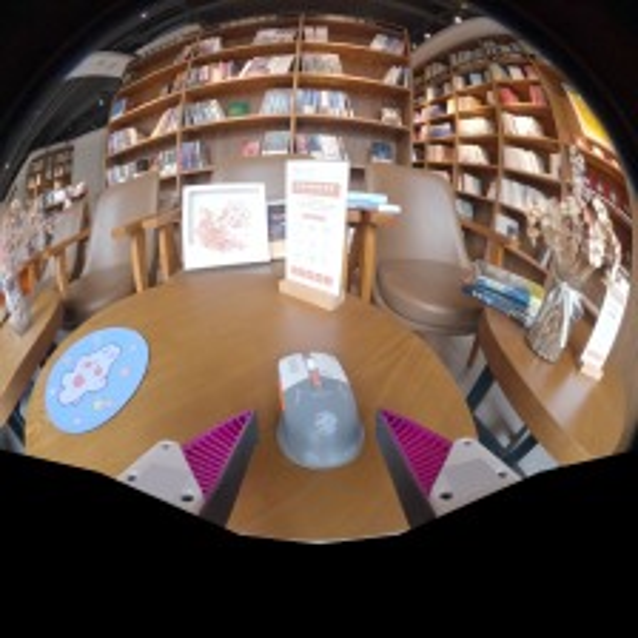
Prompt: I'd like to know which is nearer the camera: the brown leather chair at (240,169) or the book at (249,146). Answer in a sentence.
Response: It looks like the brown leather chair is nearer.

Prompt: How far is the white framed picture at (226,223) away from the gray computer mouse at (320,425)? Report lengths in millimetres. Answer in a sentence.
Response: I get 755 millimeters.

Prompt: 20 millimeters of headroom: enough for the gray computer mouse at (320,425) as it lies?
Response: No

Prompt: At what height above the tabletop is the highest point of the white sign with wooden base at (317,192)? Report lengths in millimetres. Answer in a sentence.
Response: Its top is 203 millimeters up.

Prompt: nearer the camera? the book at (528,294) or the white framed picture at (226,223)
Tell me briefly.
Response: The book, it seems.

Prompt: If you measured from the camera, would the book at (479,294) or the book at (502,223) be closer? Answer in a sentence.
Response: The nearer one is the book at (479,294).

